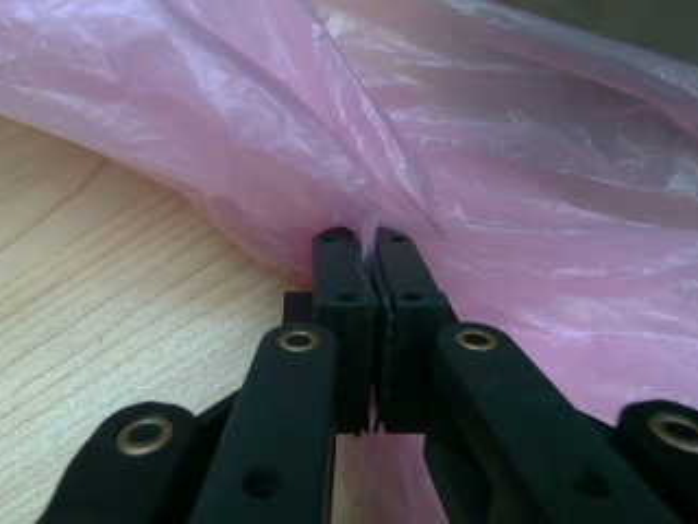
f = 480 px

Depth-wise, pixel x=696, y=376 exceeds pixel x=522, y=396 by 2.9 centimetres.
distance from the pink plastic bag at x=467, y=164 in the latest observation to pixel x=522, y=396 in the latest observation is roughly 6.2 centimetres
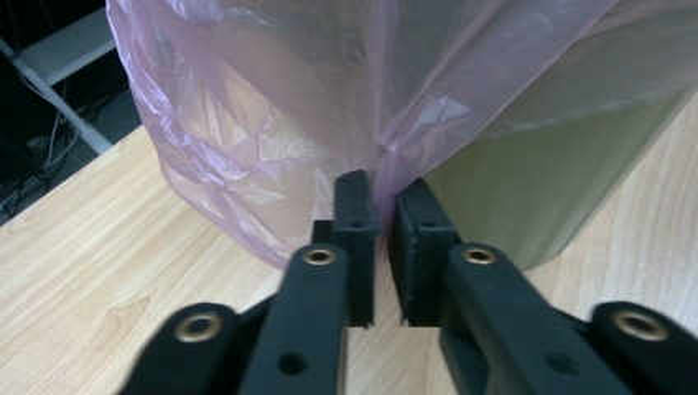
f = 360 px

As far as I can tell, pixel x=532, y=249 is 16.9 centimetres from the camera.
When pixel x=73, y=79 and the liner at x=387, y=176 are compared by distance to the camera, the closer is the liner at x=387, y=176.
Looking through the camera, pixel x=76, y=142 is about 157.3 centimetres away.
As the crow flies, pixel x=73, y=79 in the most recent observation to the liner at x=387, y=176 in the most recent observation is 211.4 centimetres.
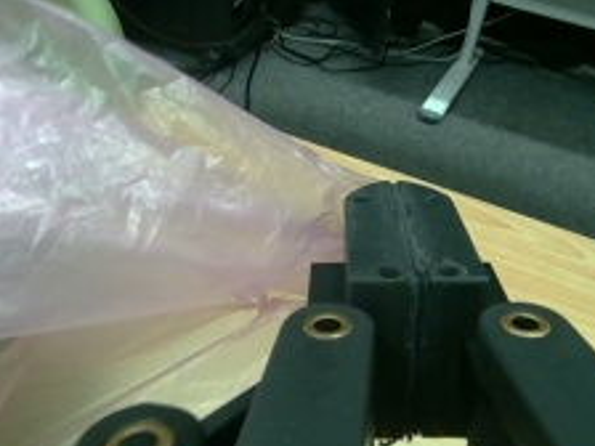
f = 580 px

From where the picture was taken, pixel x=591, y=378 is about 5.9 centimetres away.
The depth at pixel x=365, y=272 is 8.1 centimetres.
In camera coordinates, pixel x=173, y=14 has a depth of 157.9 centimetres.
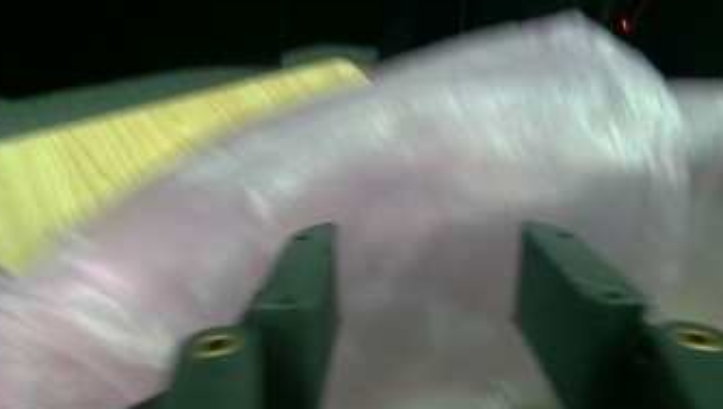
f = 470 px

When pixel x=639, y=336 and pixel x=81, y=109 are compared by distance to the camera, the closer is pixel x=639, y=336.
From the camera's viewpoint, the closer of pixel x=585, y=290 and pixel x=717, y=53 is pixel x=585, y=290.
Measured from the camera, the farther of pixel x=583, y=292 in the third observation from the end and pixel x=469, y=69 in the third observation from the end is pixel x=583, y=292 in the third observation from the end.
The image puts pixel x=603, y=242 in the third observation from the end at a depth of 19.2 centimetres.
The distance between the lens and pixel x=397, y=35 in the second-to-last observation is 194.0 centimetres.
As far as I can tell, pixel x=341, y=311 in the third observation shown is 7.4 centimetres from the camera.
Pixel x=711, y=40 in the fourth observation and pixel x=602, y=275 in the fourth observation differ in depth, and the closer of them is pixel x=602, y=275 in the fourth observation.
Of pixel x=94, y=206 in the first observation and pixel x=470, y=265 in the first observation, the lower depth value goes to pixel x=470, y=265 in the first observation.
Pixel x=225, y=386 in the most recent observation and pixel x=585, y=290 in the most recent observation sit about 5.4 centimetres from each other.
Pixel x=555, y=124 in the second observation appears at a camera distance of 9.9 centimetres.
